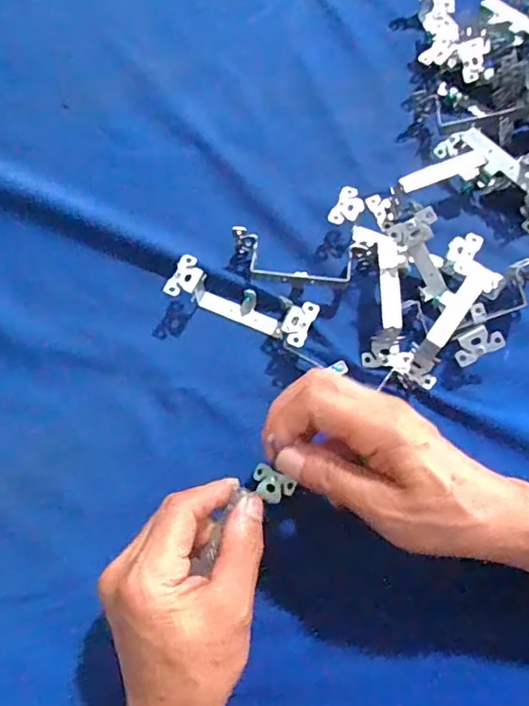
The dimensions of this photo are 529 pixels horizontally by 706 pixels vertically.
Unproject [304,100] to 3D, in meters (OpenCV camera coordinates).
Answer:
(0.034, -0.219, 0.461)

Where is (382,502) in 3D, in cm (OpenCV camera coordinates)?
(6.1, 7.6, 27.3)

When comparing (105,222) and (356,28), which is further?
(356,28)

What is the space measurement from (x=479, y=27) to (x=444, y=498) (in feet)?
1.317

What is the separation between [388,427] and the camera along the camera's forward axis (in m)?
0.271

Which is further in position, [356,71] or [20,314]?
[356,71]

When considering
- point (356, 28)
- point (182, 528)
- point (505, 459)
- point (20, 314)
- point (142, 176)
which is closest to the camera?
point (182, 528)

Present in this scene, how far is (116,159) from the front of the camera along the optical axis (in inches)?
17.42

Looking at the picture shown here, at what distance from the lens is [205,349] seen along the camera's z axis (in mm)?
390

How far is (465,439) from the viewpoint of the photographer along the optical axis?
0.360 meters

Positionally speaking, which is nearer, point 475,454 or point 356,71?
point 475,454

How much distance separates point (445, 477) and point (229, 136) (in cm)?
32.5

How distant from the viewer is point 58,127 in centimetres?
45.5

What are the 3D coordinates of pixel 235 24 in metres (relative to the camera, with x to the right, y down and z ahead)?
(-0.027, -0.303, 0.491)

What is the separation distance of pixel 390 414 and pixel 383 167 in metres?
0.241

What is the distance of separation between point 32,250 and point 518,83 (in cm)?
39.4

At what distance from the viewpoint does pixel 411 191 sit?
0.393m

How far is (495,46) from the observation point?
424mm

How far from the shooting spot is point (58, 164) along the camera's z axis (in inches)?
17.26

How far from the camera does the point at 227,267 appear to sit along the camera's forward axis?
40.4cm

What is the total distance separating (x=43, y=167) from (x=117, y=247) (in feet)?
0.331

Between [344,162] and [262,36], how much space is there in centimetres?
15.4

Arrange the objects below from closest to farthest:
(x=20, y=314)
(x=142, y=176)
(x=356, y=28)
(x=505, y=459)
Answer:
(x=505, y=459), (x=20, y=314), (x=142, y=176), (x=356, y=28)
